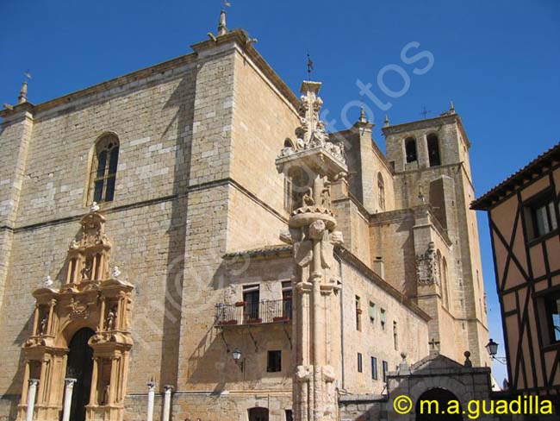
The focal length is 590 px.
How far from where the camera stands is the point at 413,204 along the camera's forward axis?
1432 inches

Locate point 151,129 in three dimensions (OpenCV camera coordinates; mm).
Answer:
(-4803, -3004, 22016)

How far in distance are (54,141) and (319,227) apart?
17.9m

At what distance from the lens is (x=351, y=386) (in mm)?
16859

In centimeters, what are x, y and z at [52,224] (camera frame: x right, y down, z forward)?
(-872, 55, 2267)

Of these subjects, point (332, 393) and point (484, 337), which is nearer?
point (332, 393)

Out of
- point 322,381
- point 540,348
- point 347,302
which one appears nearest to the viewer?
point 322,381

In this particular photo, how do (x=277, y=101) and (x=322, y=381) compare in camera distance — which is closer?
(x=322, y=381)

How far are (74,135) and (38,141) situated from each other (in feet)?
6.98

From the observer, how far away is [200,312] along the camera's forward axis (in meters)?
17.8

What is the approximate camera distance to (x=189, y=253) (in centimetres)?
1883

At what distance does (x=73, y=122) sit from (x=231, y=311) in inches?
474

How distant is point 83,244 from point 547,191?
15364 mm

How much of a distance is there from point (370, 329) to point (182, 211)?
738cm

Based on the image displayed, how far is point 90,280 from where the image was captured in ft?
66.0

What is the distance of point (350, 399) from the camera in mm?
14891

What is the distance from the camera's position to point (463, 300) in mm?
32594

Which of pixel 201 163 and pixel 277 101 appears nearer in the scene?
pixel 201 163

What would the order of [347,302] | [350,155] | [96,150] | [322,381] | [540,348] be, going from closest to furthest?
[322,381]
[540,348]
[347,302]
[96,150]
[350,155]

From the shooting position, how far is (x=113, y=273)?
1975 cm

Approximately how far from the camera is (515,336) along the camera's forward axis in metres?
14.0

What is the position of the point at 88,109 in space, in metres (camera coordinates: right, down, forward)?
(-7.86, -4.12, 24.22)

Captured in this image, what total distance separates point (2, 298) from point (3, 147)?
7039 millimetres
